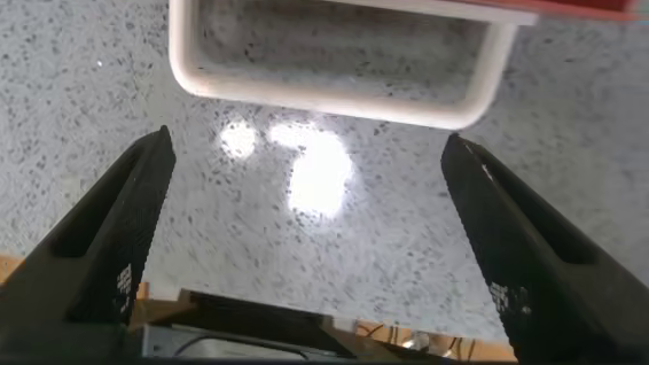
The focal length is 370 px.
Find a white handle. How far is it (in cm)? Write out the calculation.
Pixel: (298, 95)
Endpoints: (169, 28), (501, 72)
Size in pixels = √((501 - 169)² + (72 - 28)²) = 335 px
True size ≈ 14.9 cm
Depth = focal length × true size / size in pixels = 370 × 14.9 / 335 = 16.5 cm
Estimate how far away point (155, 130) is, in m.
0.224
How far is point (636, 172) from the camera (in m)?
0.218
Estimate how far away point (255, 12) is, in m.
0.198
